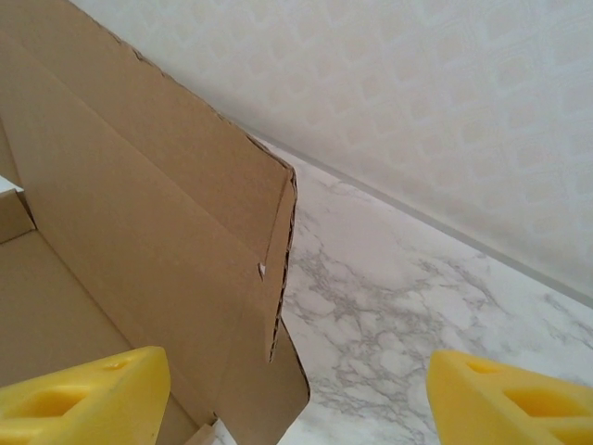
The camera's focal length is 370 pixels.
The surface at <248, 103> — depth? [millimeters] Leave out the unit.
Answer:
539
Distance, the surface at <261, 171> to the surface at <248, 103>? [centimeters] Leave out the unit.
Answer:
46.3
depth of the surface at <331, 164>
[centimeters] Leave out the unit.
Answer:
52.7
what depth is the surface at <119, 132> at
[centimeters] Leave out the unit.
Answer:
16.5
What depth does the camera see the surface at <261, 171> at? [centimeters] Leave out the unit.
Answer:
11.1
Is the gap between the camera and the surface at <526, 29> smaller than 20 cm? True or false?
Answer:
False.
